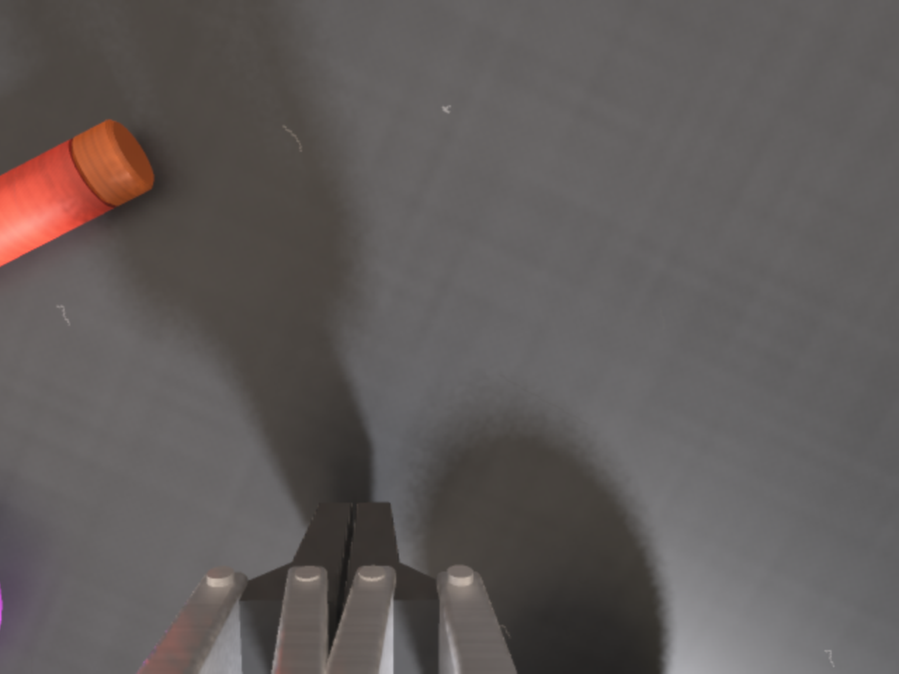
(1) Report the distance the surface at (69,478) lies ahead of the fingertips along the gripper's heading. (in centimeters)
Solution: 0.9 centimeters
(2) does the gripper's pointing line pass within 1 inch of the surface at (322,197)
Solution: no
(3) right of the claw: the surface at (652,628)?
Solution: yes
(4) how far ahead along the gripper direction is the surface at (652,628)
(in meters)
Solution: 0.008 meters
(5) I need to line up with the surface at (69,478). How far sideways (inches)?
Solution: left by 2.8 inches
